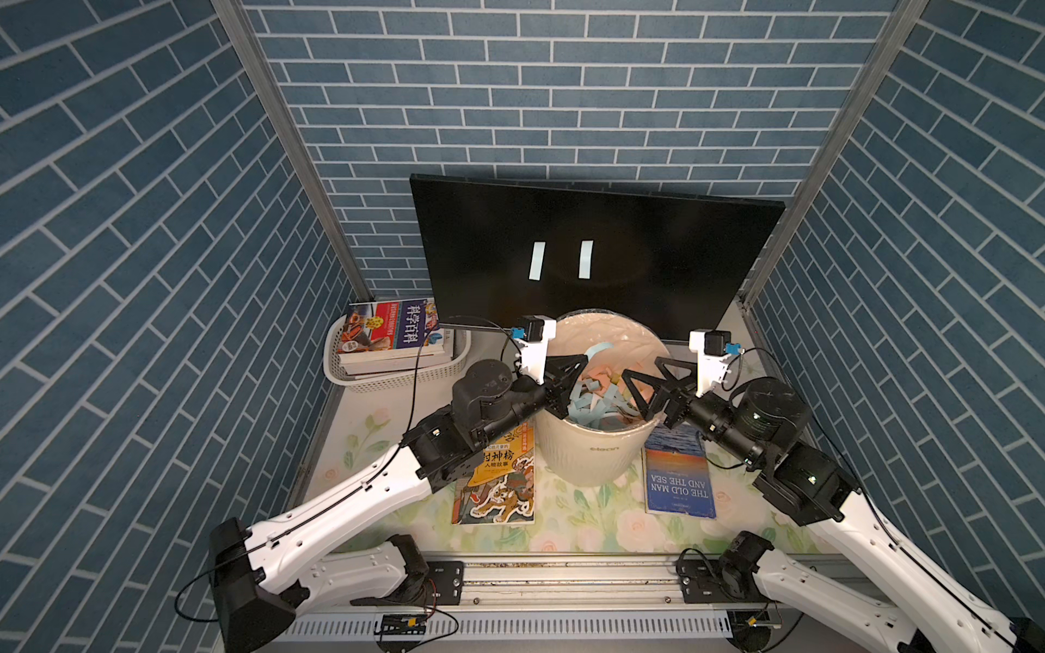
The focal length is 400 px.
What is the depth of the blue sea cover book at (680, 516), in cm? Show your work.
Endpoints: (645, 512), (716, 519)
True span ≈ 15.2 cm
Span in the image = sqrt((716 - 645)^2 + (519 - 512)^2) = 71 px
Distance from the camera = focal length * true span / span in the image = 400 * 15.2 / 71 = 85.6 cm
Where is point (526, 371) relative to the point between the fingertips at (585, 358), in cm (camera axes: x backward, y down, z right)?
4.4, 1.7, -9.2
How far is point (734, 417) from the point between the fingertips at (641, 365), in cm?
16.1
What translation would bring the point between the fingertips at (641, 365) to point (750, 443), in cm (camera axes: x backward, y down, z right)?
12.4, 8.9, 10.9
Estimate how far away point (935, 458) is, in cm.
68.0
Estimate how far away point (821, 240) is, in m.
0.959
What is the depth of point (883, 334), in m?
0.782
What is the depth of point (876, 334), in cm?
79.6
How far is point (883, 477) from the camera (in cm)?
78.6
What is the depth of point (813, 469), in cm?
47.7
